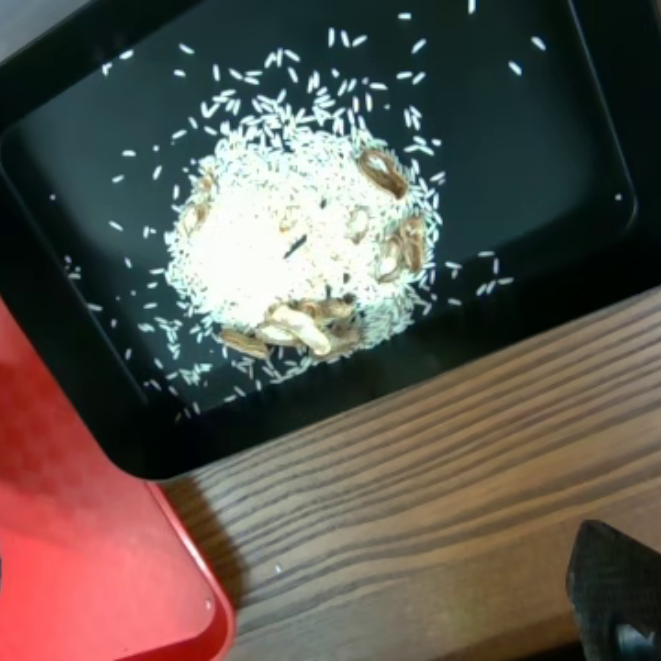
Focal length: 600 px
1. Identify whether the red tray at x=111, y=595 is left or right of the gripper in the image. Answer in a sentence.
For alignment with the red tray at x=111, y=595, the direction of travel is left.
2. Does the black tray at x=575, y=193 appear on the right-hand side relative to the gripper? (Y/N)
Y
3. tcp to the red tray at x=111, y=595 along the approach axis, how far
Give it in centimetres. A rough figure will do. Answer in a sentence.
Along the tool axis, the red tray at x=111, y=595 sits beyond the tool tip by 19 cm.
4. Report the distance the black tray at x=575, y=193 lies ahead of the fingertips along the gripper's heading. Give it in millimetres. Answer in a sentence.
The approach-axis offset between the TCP and the black tray at x=575, y=193 is 181 mm.
